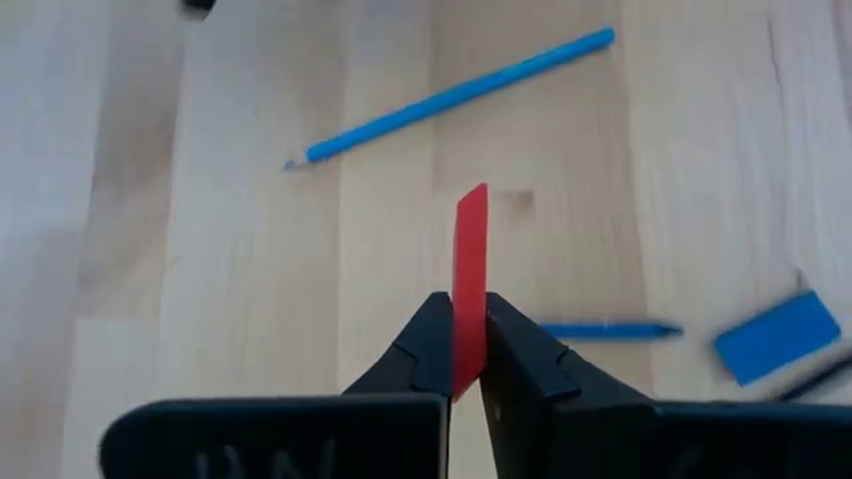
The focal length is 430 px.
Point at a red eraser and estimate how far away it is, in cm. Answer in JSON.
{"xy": [471, 325], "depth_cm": 9.0}
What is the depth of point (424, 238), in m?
0.208
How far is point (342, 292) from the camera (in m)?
0.208
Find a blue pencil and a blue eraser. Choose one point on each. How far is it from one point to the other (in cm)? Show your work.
Blue pencil: pixel (459, 93), depth: about 21.5 cm
Blue eraser: pixel (791, 330), depth: about 18.2 cm
Gap across the image: about 17.9 cm
Depth gap = 21.5 - 18.2 = 3.3 cm
Distance = sqrt(gap across the image^2 + depth gap^2) = sqrt(17.9^2 + 3.3^2) = 18.2 cm
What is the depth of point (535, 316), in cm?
19.7
